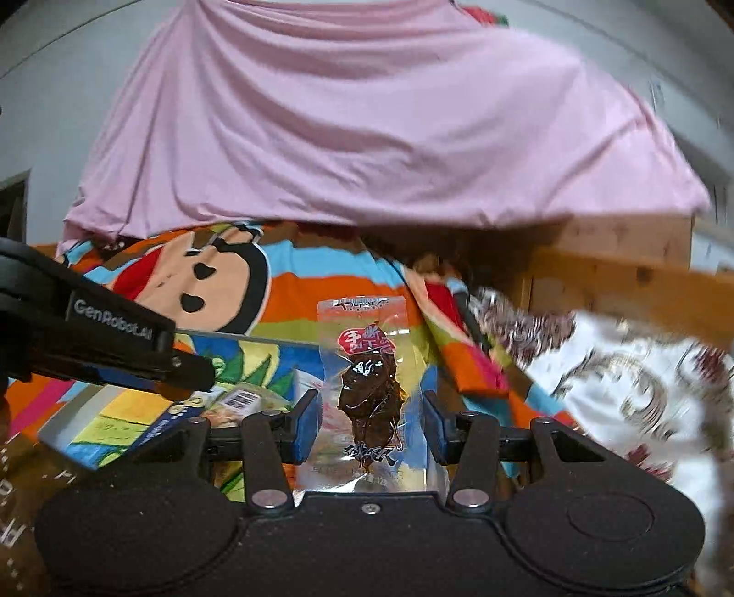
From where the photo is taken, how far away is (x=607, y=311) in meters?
0.388

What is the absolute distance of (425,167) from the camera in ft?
1.863

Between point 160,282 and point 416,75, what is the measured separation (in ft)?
2.019

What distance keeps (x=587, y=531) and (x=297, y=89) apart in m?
0.825

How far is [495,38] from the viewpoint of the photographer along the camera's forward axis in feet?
1.672

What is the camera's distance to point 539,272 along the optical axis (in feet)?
1.931

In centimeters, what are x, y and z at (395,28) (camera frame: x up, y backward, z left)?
(64.4, -56.3, -5.4)

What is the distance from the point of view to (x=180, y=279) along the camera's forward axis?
1.537 feet

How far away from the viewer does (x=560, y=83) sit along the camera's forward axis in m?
0.492

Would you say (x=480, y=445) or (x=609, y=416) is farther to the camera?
(x=609, y=416)

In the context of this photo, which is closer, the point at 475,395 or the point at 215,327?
the point at 475,395

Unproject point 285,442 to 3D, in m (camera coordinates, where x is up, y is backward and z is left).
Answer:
(-0.036, -0.091, 0.024)

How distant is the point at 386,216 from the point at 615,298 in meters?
0.407

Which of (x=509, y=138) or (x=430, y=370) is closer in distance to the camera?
(x=430, y=370)

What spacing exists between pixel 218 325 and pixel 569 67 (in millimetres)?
822

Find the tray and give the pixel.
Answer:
[69,416]

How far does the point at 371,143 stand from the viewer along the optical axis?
583 millimetres

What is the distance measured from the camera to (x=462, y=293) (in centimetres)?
52.9
